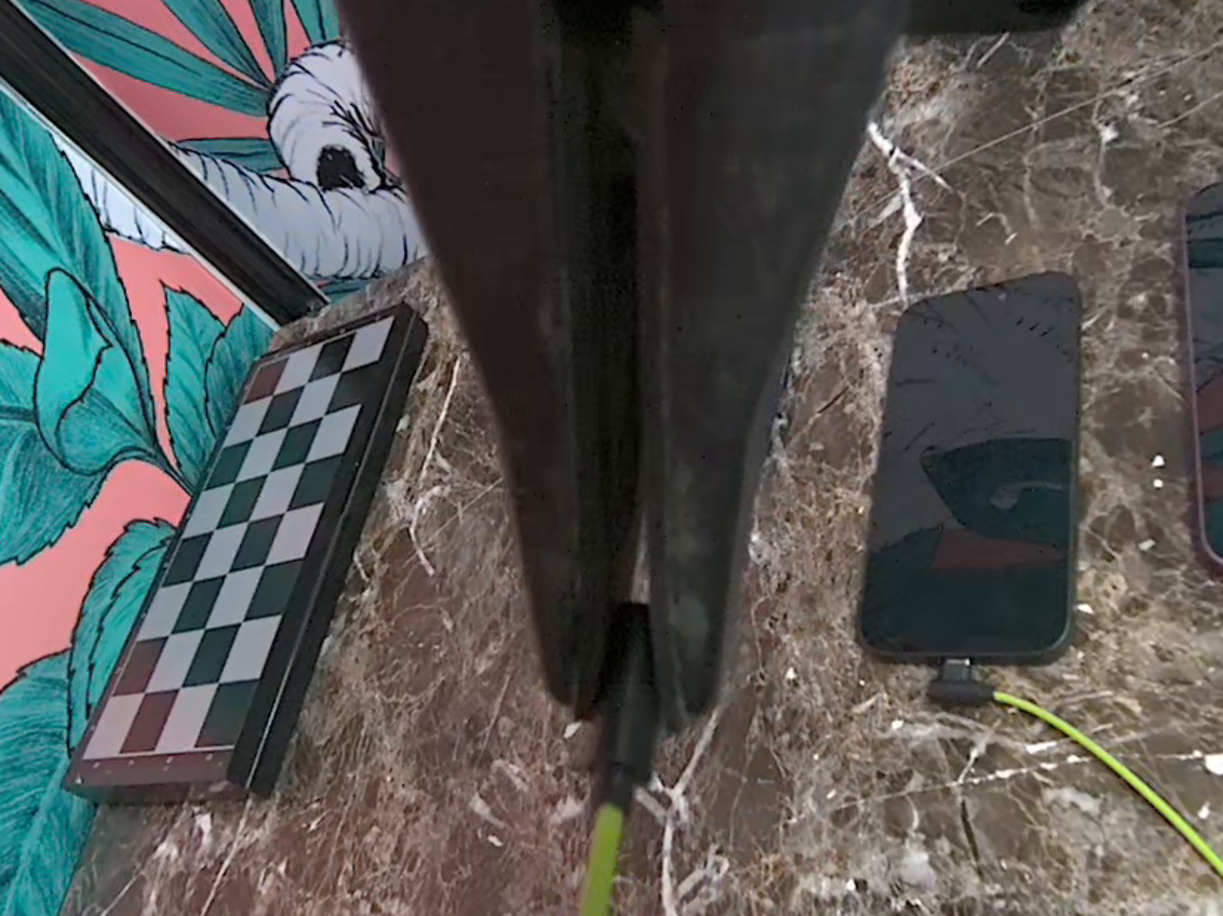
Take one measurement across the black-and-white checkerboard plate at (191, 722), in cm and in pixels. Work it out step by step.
Real span ≈ 28.4 cm
Edges: (161, 796), (385, 313)
Span in the image = sqrt((385 - 161)^2 + (796 - 313)^2) = 532 px
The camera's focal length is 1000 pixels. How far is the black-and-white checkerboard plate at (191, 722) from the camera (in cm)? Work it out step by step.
Depth = focal length * real span / span in the image = 1000 * 28.4 / 532 = 53.4 cm
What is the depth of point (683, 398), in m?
0.085
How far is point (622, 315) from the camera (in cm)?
9.3
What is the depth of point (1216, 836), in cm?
26.5
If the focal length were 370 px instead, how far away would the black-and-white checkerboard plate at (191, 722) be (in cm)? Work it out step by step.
Depth = focal length * real span / span in the image = 370 * 28.4 / 532 = 19.8 cm
